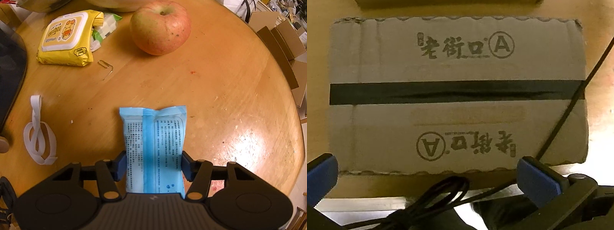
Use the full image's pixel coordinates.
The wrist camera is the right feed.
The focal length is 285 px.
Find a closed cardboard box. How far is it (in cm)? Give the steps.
Location: (455, 95)
Endpoints: (456, 18), (456, 172)
Apparent size = 172 − 18 = 154 px
Actual size ≈ 12.5 cm
Distance from the camera = focal length × actual size ÷ apparent size = 285 × 12.5 ÷ 154 = 23.1 cm
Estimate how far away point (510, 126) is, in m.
0.22
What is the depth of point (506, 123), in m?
0.22
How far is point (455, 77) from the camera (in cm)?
22.4
